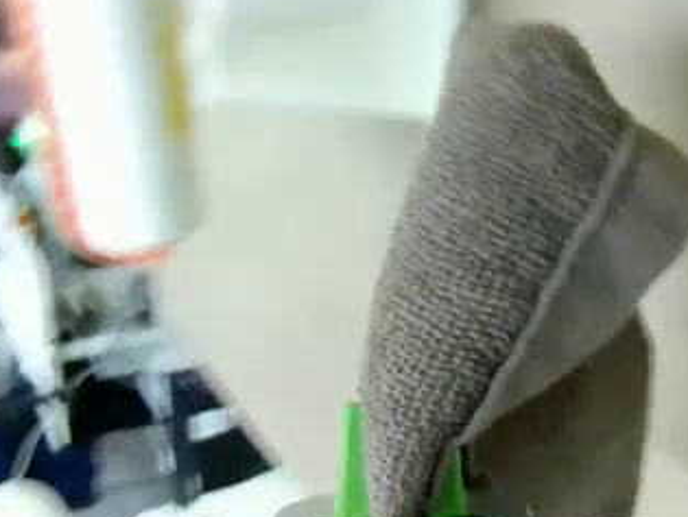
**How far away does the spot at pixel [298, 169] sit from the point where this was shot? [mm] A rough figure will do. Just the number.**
504

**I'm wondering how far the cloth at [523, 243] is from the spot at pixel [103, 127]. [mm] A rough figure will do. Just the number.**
179

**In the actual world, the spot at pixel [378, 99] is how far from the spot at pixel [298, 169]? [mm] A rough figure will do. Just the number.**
163

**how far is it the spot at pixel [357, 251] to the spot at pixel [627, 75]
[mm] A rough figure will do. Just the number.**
220

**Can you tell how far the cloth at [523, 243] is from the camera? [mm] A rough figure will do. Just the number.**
118

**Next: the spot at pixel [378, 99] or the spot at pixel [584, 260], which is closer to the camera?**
spot at pixel [584, 260]

